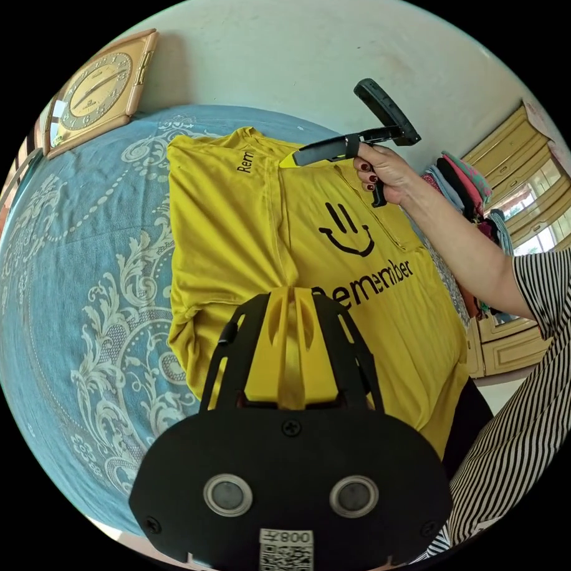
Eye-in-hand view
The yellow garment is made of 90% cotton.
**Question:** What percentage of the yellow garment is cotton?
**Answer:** The yellow garment is 90% cotton.

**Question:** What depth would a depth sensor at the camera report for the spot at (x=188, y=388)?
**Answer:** 190 mm

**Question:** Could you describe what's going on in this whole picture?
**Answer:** A yellow garment printed with a smiley face and the word "Remember" is spread on a blue patterned cover, with a black and yellow gripper in the foreground. A person in a black and white striped top reaches in from the right holding a similar black and yellow device. A framed clock is at the upper left, and a pile of clothes and wooden cabinets are on the right.

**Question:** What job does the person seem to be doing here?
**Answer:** They seem to be folding or arranging a piece of clothing using hand-held grippers.

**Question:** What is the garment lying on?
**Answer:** A blue cover with a pale ornate pattern

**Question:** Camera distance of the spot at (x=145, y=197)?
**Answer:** 265 mm

